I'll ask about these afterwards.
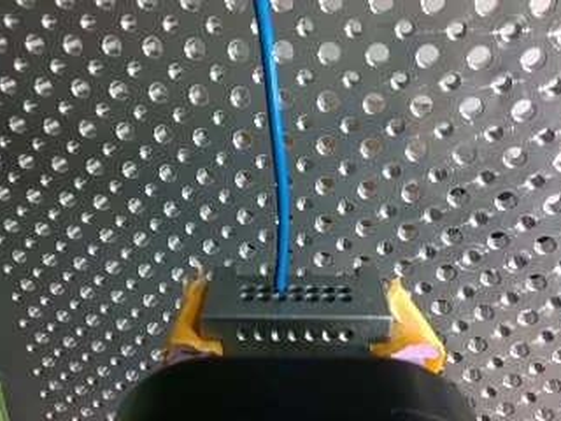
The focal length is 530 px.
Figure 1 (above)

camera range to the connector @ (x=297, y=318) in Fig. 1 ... 11.3 cm
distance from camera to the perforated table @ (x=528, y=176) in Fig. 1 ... 22.8 cm
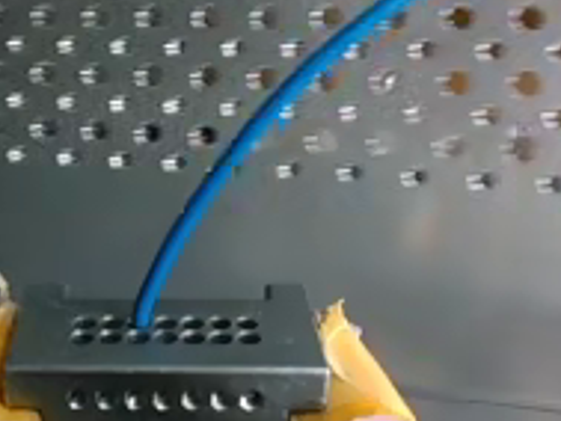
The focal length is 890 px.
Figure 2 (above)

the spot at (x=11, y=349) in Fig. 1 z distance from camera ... 35.2 cm
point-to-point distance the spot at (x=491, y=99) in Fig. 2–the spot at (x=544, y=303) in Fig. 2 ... 6.6 cm
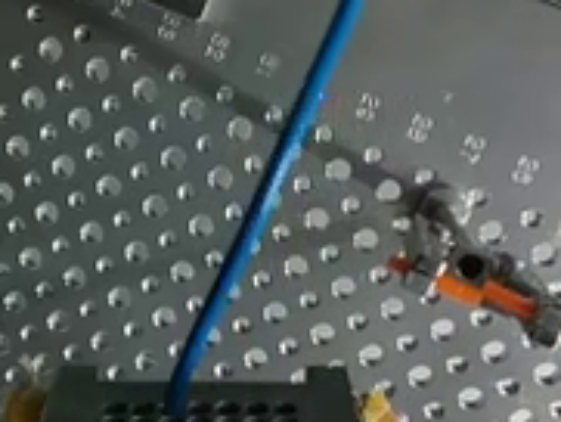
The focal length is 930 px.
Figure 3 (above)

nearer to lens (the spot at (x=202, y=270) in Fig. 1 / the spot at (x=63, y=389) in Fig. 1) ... the spot at (x=202, y=270) in Fig. 1
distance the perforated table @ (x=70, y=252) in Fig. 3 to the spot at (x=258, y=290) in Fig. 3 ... 7.8 cm
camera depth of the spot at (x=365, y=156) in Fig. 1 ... 24.0 cm
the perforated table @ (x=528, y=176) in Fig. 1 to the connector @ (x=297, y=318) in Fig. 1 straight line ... 15.9 cm
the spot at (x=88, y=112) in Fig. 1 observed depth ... 26.3 cm
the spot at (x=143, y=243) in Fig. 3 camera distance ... 36.5 cm
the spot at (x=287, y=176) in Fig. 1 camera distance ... 25.3 cm
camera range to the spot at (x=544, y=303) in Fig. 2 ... 29.2 cm
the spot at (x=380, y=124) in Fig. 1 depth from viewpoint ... 23.2 cm
